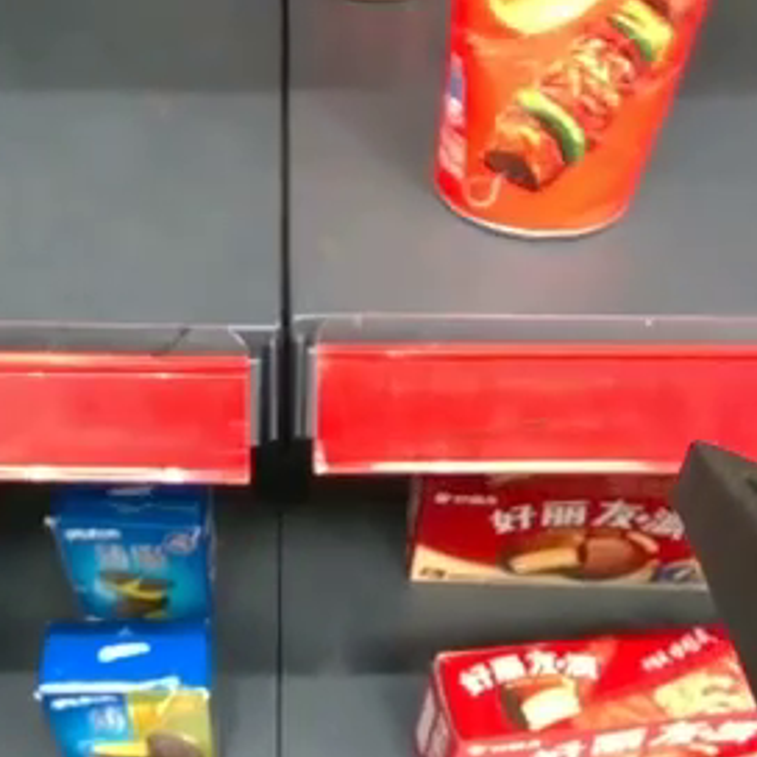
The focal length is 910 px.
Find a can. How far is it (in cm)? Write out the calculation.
Position in the image: (566, 62)
Edge pixels: (441, 115), (666, 115)
Size in pixels = 666 - 441 = 225 px
Physical size ≈ 6.7 cm
Depth = focal length * physical size / size in pixels = 910 * 6.7 / 225 = 27.1 cm
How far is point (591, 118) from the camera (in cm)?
26.5
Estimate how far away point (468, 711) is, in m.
0.527
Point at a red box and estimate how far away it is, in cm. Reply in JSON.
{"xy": [596, 716], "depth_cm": 52.1}
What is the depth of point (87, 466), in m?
0.287
